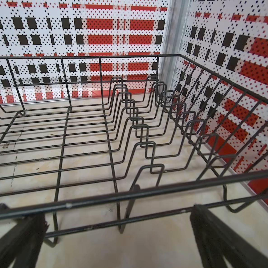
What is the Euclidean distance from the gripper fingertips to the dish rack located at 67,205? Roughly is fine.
0.03 meters
